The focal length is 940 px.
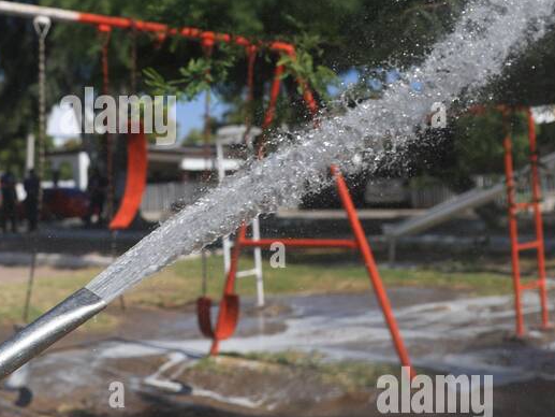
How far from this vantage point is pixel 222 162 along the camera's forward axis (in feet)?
41.2

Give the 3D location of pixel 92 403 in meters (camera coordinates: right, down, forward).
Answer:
(-1.39, 1.47, 7.04)

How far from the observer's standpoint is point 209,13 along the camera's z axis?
4329mm

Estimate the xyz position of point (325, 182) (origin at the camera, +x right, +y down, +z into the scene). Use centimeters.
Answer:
(17, -10, 364)

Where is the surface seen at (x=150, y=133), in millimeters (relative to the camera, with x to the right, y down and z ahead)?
(-984, -581, 7267)

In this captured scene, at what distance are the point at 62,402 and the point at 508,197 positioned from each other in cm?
352

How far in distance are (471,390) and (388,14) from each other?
467 cm

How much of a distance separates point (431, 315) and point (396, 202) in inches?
641

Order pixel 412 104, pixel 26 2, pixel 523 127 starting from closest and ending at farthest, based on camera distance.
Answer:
pixel 412 104 < pixel 523 127 < pixel 26 2

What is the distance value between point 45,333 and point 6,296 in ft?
37.6

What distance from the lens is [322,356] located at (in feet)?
28.6

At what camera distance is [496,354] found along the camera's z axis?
895 cm

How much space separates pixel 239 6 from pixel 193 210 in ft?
22.3

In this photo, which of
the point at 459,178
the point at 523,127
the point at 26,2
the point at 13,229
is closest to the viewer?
the point at 523,127

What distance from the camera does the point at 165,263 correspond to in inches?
86.5

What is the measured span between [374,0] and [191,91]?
32.2 inches

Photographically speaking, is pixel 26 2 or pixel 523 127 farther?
pixel 26 2

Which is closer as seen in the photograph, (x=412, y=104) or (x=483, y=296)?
(x=412, y=104)

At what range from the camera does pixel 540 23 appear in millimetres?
3354

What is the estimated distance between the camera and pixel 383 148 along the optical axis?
348 centimetres

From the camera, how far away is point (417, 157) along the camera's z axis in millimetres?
3707

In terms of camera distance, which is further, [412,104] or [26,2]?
[26,2]

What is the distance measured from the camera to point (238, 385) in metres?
7.68
